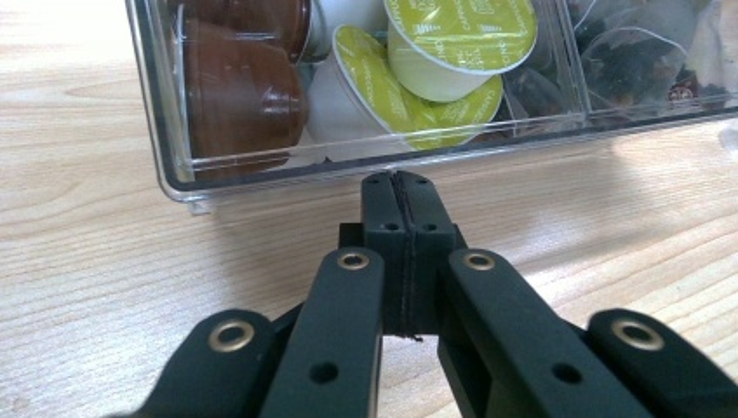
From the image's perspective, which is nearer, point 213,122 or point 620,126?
point 213,122

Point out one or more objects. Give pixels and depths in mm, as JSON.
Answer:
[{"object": "brown capsule", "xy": [239, 96], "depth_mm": 102}, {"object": "green-lidded capsule", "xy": [456, 33], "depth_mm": 119}]

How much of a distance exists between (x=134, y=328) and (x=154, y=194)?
0.060 meters

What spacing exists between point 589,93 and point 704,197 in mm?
151

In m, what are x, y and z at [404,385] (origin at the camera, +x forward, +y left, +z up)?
(0.147, -0.014, -0.069)

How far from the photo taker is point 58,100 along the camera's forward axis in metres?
0.188

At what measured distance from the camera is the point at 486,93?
13.7cm

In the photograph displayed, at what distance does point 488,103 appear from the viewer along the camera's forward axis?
0.137 meters

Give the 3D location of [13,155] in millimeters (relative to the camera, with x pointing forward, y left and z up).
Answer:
(167, 159, 24)

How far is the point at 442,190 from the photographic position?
0.665ft

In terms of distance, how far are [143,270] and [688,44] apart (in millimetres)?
273

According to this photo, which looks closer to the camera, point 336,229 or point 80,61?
point 336,229

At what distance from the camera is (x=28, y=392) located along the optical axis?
12.4cm

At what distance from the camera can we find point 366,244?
8.8 cm

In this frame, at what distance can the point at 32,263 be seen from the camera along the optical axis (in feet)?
0.477

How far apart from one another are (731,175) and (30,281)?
15.71 inches

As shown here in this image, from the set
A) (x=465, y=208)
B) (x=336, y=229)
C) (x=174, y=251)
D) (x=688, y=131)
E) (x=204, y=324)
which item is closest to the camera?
(x=204, y=324)

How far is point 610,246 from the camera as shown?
20.4 centimetres
